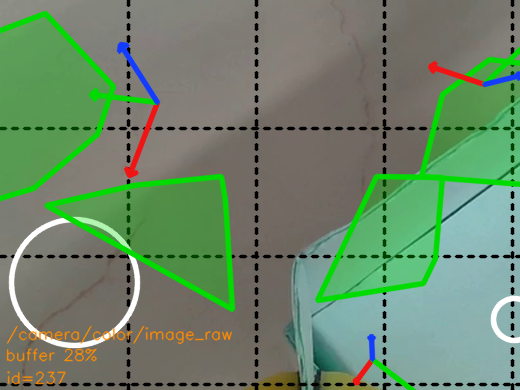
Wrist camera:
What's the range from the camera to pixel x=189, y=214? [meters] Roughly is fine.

0.24

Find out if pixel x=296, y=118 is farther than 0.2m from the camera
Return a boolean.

True

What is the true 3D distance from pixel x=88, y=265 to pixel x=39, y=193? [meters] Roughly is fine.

0.05

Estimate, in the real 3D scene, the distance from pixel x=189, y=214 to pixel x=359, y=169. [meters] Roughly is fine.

0.08

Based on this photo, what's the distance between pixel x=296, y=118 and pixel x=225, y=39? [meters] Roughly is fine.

0.07

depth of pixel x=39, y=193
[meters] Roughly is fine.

0.25

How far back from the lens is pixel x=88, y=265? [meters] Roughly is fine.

0.23

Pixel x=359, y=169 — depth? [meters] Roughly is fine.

0.24

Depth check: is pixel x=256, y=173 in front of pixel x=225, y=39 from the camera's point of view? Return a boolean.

True

